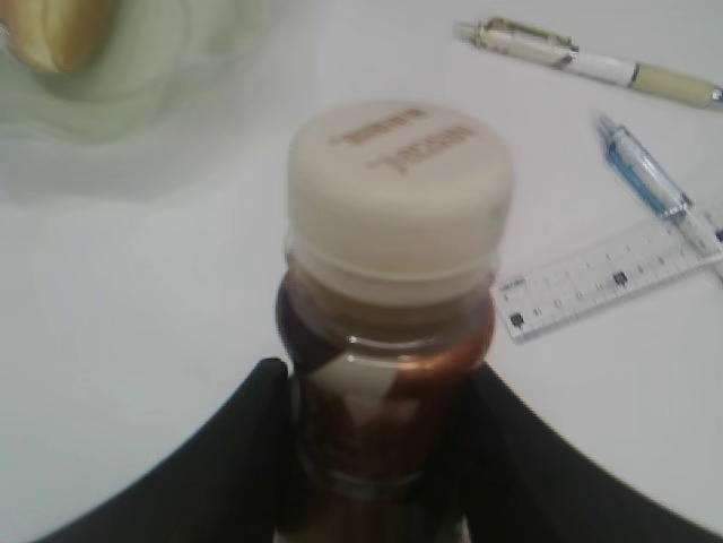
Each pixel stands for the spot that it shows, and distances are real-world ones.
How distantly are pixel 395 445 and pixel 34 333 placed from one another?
231 millimetres

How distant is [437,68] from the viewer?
11.77 inches

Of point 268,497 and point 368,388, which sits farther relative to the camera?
point 268,497

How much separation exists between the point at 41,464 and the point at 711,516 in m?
0.274

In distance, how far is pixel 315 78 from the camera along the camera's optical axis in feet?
0.982

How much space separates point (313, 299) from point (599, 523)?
0.044m

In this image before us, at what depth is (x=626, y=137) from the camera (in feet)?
0.888

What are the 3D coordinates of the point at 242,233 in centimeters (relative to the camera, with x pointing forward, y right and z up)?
(27.0, -5.8, 1.0)

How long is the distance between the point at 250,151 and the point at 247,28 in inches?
2.97

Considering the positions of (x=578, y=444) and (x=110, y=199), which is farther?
(x=110, y=199)

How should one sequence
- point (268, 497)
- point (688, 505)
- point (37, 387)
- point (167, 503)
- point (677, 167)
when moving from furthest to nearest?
1. point (677, 167)
2. point (37, 387)
3. point (688, 505)
4. point (268, 497)
5. point (167, 503)

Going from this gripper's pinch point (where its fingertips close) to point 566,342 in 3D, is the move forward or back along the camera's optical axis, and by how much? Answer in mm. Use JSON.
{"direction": "forward", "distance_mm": 127}

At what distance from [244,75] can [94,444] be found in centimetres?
19.4

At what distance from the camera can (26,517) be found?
0.229m

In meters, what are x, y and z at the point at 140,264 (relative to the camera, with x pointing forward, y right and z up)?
(0.266, -0.106, -0.005)

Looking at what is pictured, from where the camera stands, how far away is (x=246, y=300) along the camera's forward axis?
0.258 m

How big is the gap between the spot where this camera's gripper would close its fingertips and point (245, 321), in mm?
145

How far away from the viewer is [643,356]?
0.800 feet

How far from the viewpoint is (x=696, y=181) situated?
0.890 ft

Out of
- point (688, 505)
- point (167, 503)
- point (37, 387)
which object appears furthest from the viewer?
point (37, 387)

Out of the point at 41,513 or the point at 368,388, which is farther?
the point at 41,513

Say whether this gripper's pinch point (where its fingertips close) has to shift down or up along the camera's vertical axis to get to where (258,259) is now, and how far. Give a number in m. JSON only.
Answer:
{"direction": "up", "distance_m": 0.029}

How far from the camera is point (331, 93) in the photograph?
0.970 feet

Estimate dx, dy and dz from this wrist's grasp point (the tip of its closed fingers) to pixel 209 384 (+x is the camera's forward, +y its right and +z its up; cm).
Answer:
(12.5, -6.9, -2.6)

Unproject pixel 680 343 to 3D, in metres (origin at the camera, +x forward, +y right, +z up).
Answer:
(0.245, 0.139, -0.039)

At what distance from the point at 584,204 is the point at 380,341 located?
223 mm

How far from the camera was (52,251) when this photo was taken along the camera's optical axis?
27.0 cm
